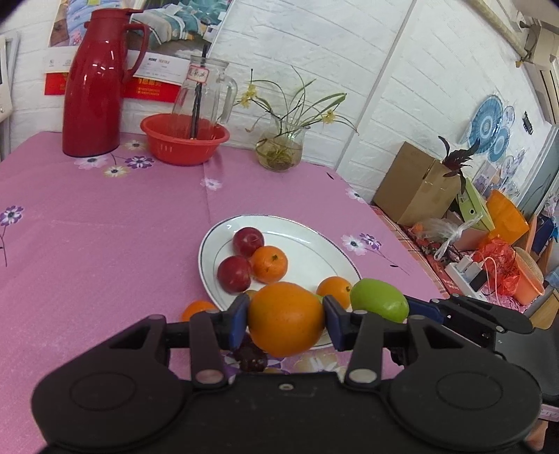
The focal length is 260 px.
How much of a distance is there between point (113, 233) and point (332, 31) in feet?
2.052

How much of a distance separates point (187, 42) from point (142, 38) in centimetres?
10.0

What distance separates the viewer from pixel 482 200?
3.085 ft

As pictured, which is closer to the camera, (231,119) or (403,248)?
(403,248)

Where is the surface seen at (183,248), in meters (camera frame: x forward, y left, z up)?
(0.298, 0.125, -0.011)

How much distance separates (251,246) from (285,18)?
52.1 cm

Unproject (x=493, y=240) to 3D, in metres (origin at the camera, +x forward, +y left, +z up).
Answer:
(0.869, -0.898, -0.007)

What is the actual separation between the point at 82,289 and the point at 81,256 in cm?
4.8

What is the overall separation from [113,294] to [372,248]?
1.362ft

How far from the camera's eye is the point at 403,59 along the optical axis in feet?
1.838

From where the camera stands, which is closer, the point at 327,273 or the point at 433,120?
the point at 327,273

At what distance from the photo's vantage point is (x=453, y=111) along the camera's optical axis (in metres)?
0.734

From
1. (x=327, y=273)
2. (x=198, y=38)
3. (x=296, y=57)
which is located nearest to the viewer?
(x=327, y=273)

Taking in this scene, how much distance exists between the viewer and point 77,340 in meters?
0.159

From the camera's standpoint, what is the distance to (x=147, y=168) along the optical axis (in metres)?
0.404

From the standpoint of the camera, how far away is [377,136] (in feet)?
2.377

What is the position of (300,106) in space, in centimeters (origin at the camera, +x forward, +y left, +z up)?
(58.6, -3.4, 33.0)

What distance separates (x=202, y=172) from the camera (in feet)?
1.498

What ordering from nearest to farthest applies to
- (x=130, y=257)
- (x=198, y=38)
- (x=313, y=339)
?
(x=313, y=339), (x=130, y=257), (x=198, y=38)

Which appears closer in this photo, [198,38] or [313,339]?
[313,339]

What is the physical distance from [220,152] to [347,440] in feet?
1.945

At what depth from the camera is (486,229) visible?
88.0cm

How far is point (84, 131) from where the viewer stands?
0.341m
